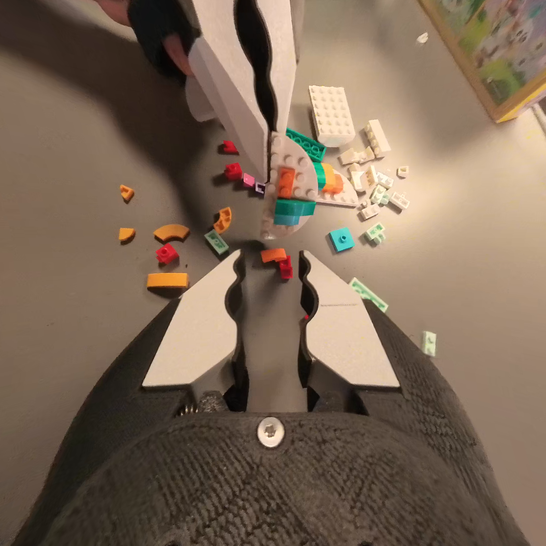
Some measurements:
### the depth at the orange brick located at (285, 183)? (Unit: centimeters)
13.0 cm

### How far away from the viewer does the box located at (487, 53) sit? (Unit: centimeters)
23.7 cm

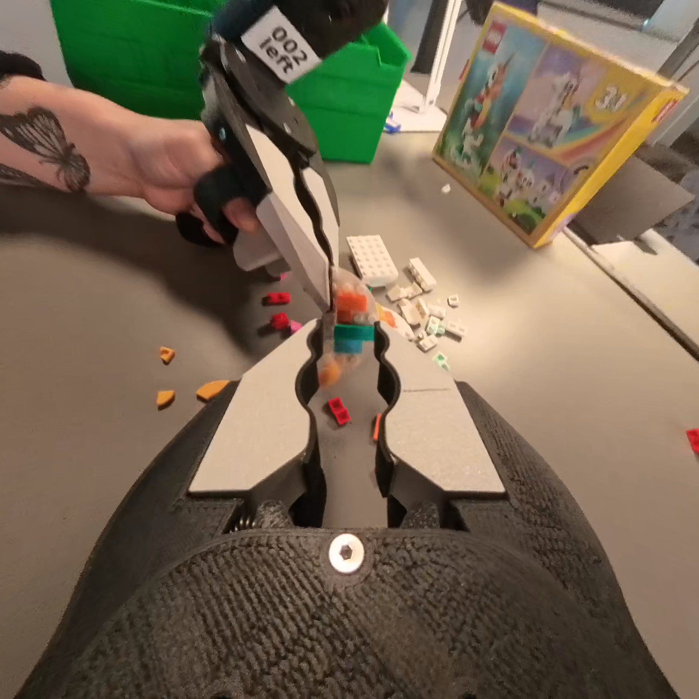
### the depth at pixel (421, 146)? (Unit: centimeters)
41.8 cm

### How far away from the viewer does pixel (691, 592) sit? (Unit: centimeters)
16.7 cm

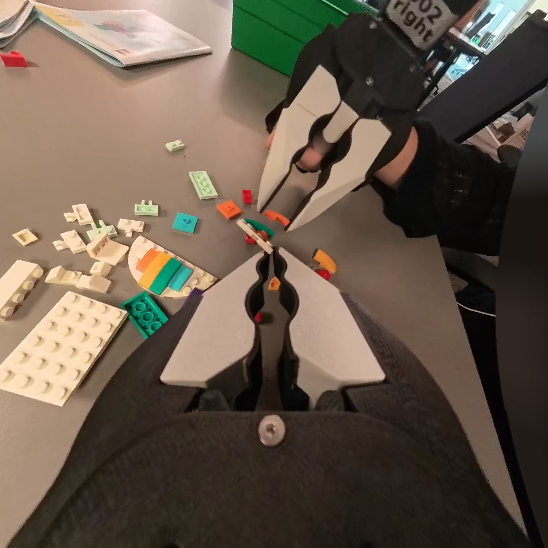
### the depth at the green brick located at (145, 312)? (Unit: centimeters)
14.1 cm

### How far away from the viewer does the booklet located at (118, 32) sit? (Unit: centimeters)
29.5 cm

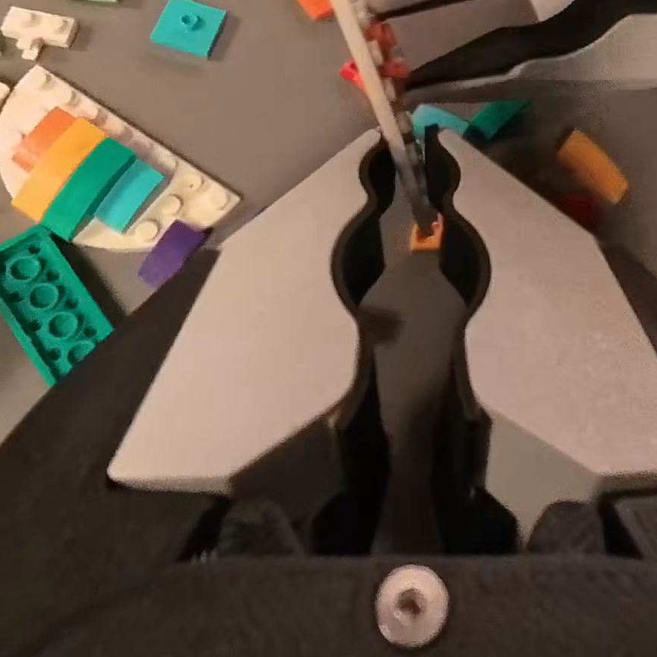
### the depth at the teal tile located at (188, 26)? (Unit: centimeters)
16.5 cm

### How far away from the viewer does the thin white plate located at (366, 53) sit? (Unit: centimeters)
10.7 cm

